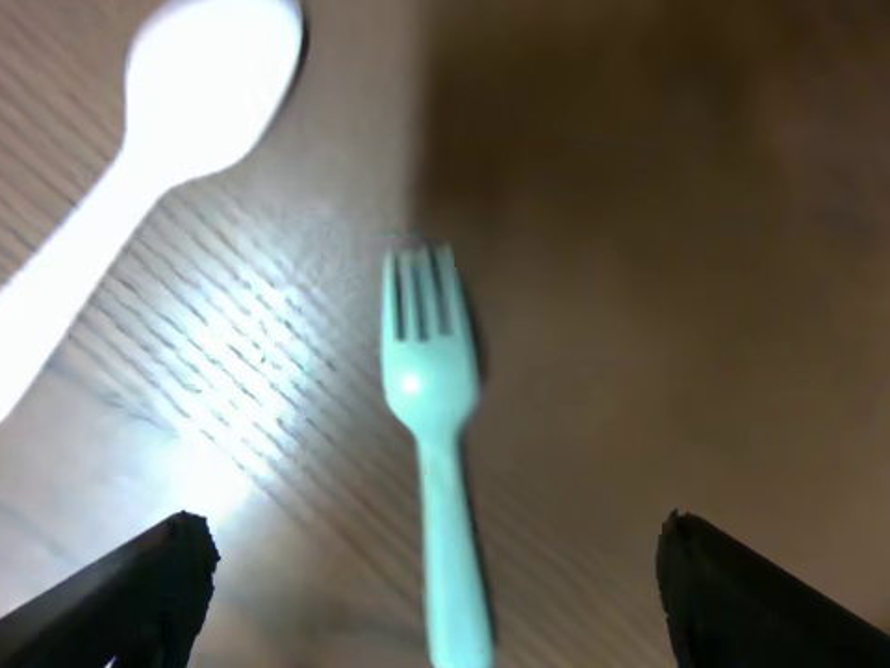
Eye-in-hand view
Verify: TCP axis passes within 2 in of the white spoon located at (110,205). Yes or no?
Answer:
No
How far is it, along the gripper's heading, from the fingertips to the white spoon located at (110,205) in inches? Number only.
Answer:
3.5
